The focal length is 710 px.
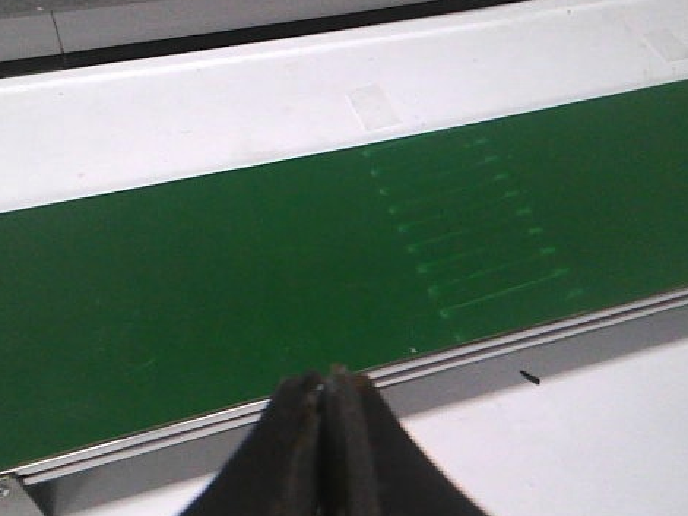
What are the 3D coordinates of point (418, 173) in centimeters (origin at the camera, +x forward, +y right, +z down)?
(43.3, 4.5, -5.1)

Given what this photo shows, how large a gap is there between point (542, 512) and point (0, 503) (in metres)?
0.272

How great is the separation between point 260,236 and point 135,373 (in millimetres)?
102

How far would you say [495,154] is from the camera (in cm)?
44.7

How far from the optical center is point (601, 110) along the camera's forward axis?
47.7 cm

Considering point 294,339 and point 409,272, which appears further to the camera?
point 409,272

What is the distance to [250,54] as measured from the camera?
593mm

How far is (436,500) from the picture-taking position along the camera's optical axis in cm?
7.9

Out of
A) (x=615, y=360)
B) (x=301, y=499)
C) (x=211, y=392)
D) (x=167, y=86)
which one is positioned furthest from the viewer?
(x=167, y=86)

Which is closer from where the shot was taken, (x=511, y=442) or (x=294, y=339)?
(x=294, y=339)

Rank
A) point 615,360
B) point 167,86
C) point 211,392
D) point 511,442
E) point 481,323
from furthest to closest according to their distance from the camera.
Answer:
point 167,86
point 615,360
point 511,442
point 481,323
point 211,392

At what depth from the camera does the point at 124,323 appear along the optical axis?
35.7cm

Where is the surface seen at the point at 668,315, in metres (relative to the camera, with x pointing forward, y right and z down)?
(0.472, 0.209, 0.037)

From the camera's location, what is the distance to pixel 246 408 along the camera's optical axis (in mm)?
340

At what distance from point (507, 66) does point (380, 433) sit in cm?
56.2

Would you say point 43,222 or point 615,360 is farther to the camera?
point 615,360

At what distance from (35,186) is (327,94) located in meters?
0.231

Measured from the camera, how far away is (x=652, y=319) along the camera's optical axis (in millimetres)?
469

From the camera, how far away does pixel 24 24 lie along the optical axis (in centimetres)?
52.8

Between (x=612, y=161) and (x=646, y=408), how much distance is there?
0.150m

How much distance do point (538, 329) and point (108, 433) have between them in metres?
0.219

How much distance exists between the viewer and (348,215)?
41.0 centimetres

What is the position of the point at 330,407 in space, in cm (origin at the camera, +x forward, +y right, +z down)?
(10.9, -0.2, 2.3)
